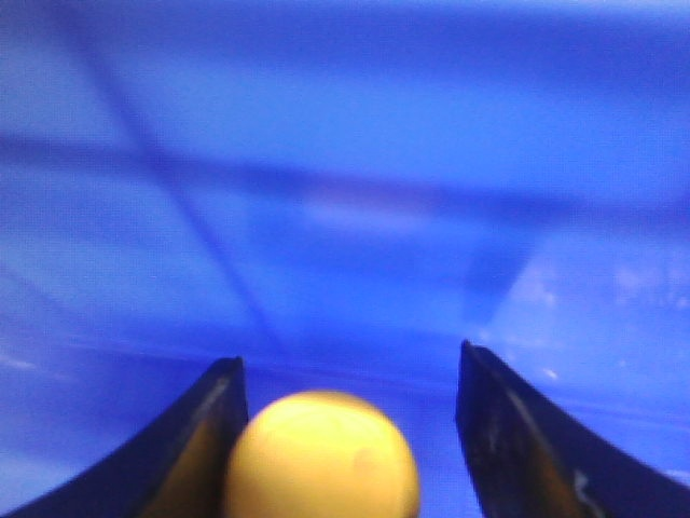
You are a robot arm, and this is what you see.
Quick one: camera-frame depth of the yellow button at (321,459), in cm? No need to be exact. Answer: About 10 centimetres from the camera.
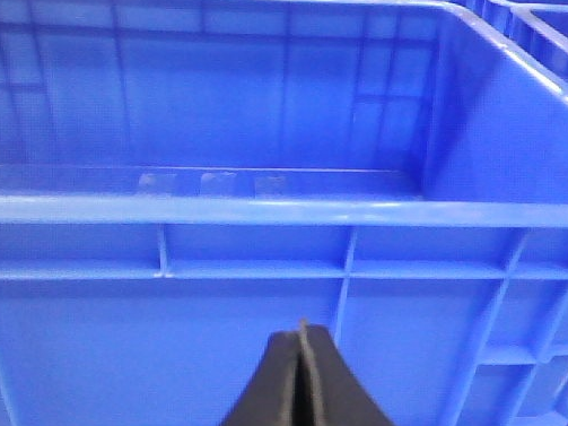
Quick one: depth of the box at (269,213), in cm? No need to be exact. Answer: About 19 centimetres from the camera.
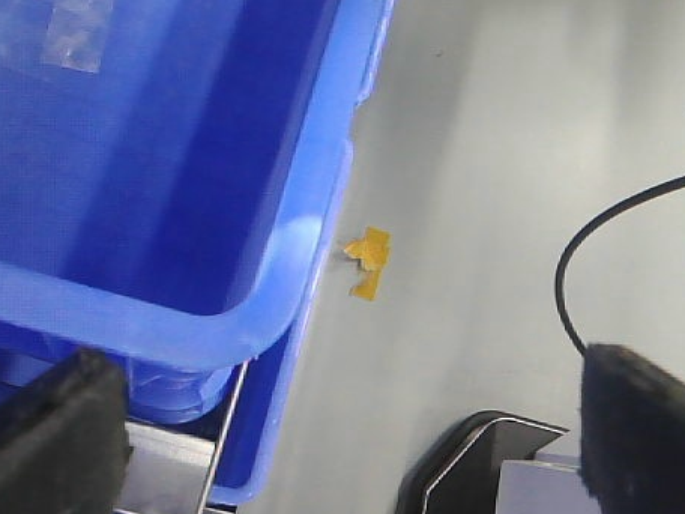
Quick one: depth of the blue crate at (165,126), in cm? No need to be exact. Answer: About 40 centimetres from the camera.
